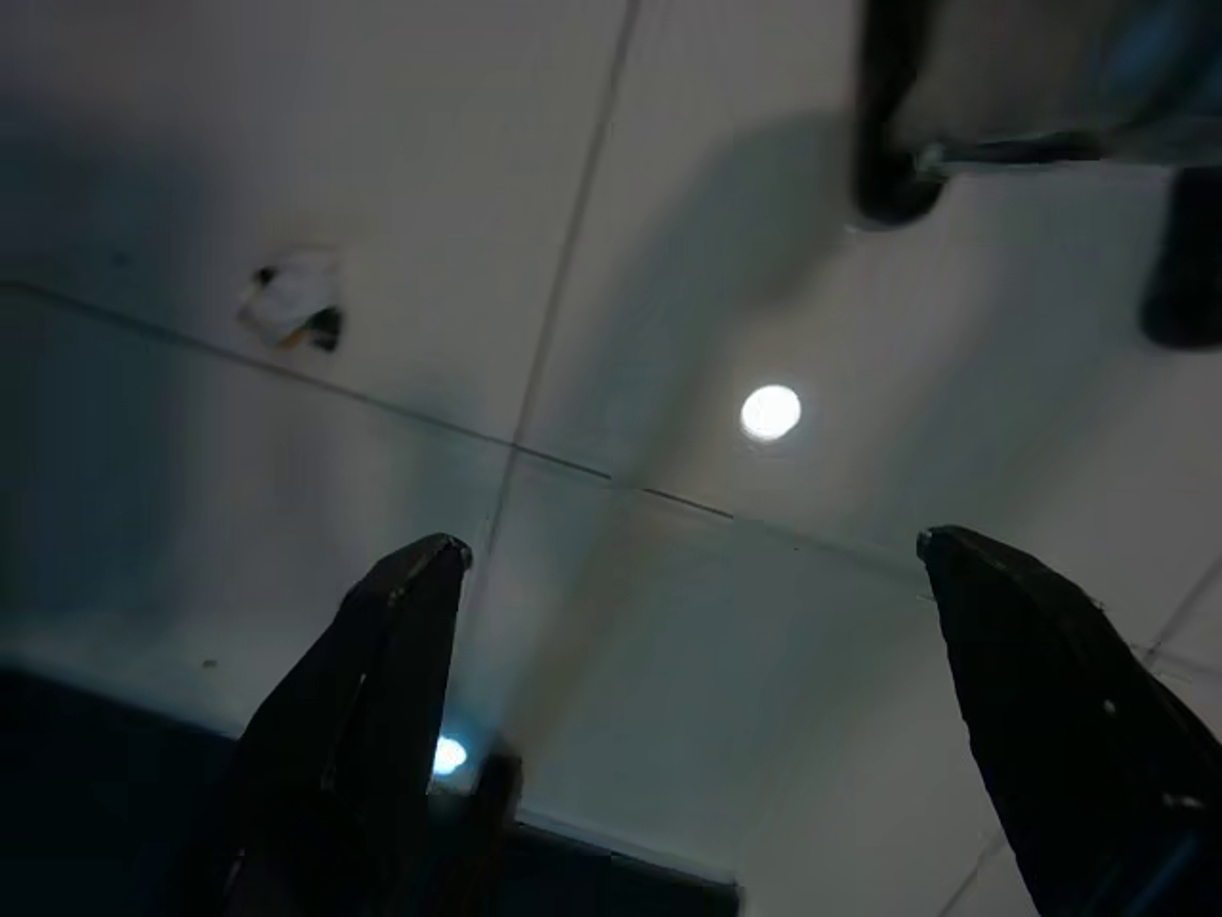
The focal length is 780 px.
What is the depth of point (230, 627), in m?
0.83
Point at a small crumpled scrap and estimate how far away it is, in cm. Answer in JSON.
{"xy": [291, 302], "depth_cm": 63.2}
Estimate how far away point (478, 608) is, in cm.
73.5
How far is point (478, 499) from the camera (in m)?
0.67
